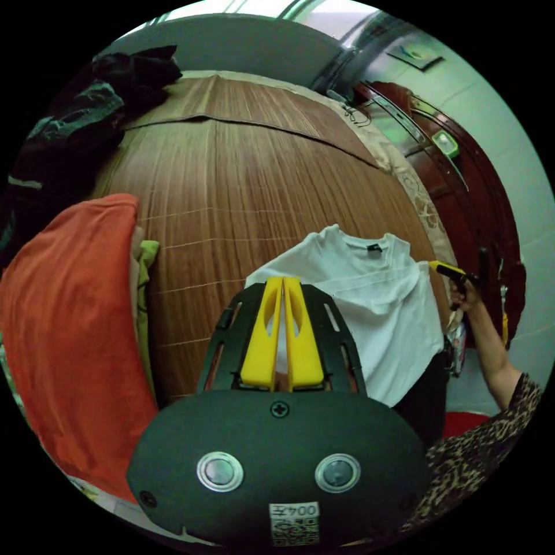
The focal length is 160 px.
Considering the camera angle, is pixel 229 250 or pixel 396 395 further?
pixel 396 395

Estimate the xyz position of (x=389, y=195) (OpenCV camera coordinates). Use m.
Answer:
(0.515, -0.405, 0.588)

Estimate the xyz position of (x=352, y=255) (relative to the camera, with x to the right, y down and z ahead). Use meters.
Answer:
(0.175, -0.065, 0.364)

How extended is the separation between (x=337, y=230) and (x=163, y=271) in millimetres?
361

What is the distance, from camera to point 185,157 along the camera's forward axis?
265mm

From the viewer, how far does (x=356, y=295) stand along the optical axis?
34.0 cm

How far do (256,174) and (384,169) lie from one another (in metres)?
0.840

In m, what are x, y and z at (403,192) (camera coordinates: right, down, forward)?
(0.726, -0.527, 0.700)

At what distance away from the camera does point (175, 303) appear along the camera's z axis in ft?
0.698

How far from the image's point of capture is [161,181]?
23.8 cm

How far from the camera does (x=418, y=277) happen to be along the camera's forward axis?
1.602 ft

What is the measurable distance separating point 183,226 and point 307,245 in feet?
0.726

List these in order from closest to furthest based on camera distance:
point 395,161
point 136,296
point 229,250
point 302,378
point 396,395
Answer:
point 302,378
point 136,296
point 229,250
point 396,395
point 395,161

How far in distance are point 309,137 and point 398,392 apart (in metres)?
0.869

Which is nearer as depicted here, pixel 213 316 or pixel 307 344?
pixel 307 344

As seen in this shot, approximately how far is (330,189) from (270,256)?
294 millimetres

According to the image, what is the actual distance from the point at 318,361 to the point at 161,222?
306 millimetres

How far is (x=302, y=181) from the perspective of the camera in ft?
1.218

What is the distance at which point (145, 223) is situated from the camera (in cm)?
21.7

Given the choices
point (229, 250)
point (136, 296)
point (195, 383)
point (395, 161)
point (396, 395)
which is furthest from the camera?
point (395, 161)

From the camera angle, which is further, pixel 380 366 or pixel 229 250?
pixel 380 366

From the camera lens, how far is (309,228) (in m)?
0.340

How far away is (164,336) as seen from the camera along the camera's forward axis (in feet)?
0.644
